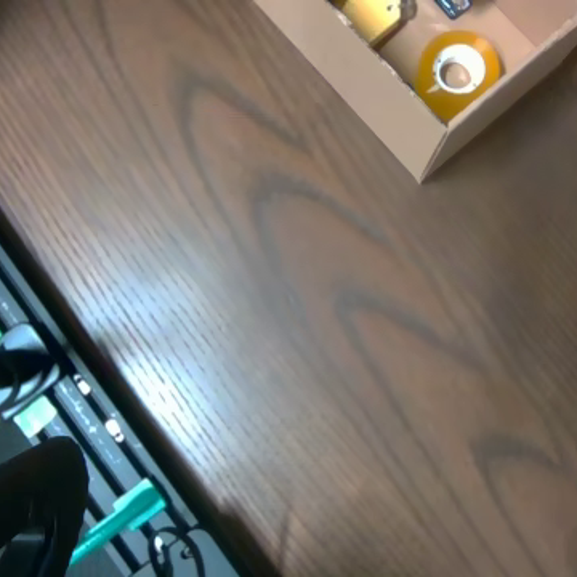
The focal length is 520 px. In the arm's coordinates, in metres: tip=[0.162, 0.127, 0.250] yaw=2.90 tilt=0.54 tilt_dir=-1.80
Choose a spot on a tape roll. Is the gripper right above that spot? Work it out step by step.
Tape roll: pixel (462, 66)
Where the gripper would land: (332, 379)
Error right in the picture ≈ 0.088 m
Error up in the picture ≈ 0.214 m
Picture right, in the arm's axes = (cos(yaw), sin(yaw)) = (cos(2.90), sin(2.90)) = (-0.971, 0.239)
Picture up, in the arm's axes = (-sin(yaw), cos(yaw)) = (-0.239, -0.971)
Move = error right · picture right + error up · picture up = 0.088 · (-0.971, 0.239) + 0.214 · (-0.239, -0.971) = (-0.137, -0.187) m
Target = tip + move = (0.162, 0.127) + (-0.137, -0.187) = (0.025, -0.060) m
Length of the move = √((-0.137)² + (-0.187)²) = 0.232 m
Lined up (within 0.02 m)? 0.232 ≥ 0.02, so no
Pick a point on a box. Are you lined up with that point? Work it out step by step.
Box: pixel (532, 29)
Where the gripper would land: (332, 379)
Error right in the picture ≈ 0.143 m
Error up in the picture ≈ 0.248 m
Picture right, in the arm's axes = (cos(yaw), sin(yaw)) = (cos(2.90), sin(2.90)) = (-0.971, 0.239)
Picture up, in the arm's axes = (-sin(yaw), cos(yaw)) = (-0.239, -0.971)
Move = error right · picture right + error up · picture up = 0.143 · (-0.971, 0.239) + 0.248 · (-0.239, -0.971) = (-0.198, -0.207) m
Target = tip + move = (0.162, 0.127) + (-0.198, -0.207) = (-0.036, -0.080) m
Length of the move = √((-0.198)² + (-0.207)²) = 0.286 m
Lined up (within 0.02 m)? 0.286 ≥ 0.02, so no
